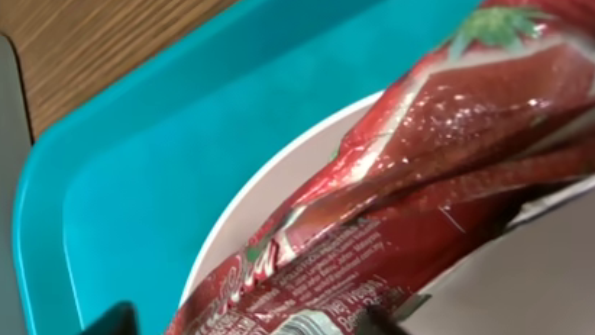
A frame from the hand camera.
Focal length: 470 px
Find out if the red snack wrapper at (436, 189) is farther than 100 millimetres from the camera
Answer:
No.
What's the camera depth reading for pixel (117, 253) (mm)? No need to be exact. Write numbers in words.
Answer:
One hundred seventy-eight millimetres.
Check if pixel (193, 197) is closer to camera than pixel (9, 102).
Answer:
Yes.
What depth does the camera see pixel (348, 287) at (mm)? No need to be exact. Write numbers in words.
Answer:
Eighty-six millimetres.
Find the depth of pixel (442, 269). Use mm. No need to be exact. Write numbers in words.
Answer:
Eighty-six millimetres.
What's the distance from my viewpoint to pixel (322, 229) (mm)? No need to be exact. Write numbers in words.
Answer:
Seventy-nine millimetres.
